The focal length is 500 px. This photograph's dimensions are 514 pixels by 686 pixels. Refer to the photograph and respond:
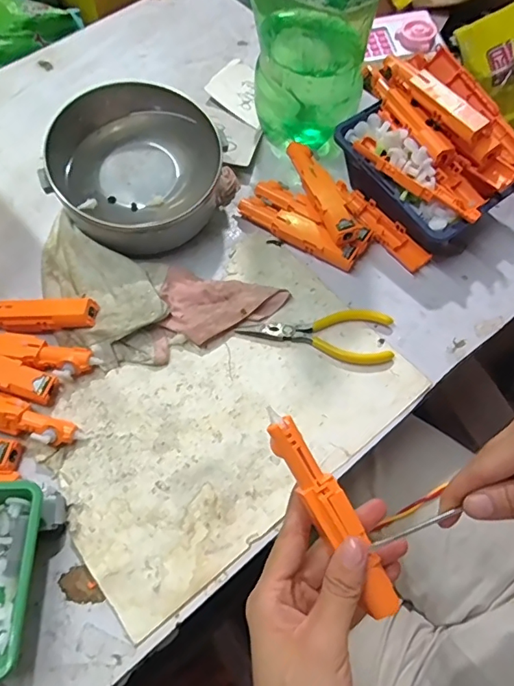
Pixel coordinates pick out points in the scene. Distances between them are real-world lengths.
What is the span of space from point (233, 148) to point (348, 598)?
1.334 feet

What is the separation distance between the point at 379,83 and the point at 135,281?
0.279 metres

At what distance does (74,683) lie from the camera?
1.008ft

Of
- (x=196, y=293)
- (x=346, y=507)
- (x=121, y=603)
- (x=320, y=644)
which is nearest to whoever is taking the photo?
(x=320, y=644)

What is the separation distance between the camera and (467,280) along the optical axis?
43.3 centimetres

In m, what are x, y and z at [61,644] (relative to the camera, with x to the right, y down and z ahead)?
(-0.124, 0.192, 0.318)

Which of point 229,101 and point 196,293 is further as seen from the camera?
point 229,101

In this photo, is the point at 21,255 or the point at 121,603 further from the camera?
the point at 21,255

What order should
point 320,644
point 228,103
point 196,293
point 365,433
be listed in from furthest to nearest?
point 228,103
point 196,293
point 365,433
point 320,644

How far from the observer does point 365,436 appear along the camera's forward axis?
37.3 cm

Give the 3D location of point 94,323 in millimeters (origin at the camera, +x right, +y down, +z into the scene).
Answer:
(-132, -16, 405)

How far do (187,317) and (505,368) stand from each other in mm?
990

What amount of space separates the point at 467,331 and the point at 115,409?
294mm

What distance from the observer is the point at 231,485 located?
0.360 meters

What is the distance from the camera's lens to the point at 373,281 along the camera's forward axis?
437 millimetres

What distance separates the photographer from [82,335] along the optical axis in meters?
0.406

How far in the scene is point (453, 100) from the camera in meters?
0.399

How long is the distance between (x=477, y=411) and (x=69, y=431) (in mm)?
665

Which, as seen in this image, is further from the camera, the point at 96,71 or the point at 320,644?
the point at 96,71

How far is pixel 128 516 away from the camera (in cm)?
35.1

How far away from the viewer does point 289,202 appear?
458mm

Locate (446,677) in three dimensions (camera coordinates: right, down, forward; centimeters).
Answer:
(13.4, 23.7, 34.7)
